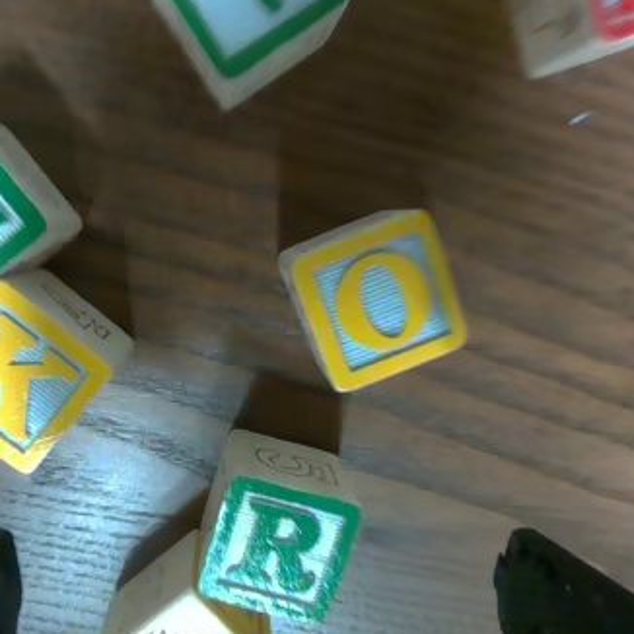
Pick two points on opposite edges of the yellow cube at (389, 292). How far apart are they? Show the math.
Actual size ≈ 3.1 cm
Endpoints: (305, 326), (448, 269)
Apparent size = √((448 - 305)² + (326 - 269)²) = 154 px
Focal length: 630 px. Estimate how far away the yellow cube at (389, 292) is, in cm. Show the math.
Distance from the camera = focal length × actual size / apparent size = 630 × 3.1 / 154 = 12.7 cm
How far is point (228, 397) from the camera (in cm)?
16.0
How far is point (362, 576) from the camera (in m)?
0.171
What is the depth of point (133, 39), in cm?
14.3
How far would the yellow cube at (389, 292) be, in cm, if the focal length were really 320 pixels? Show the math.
Distance from the camera = focal length × actual size / apparent size = 320 × 3.1 / 154 = 6.4 cm
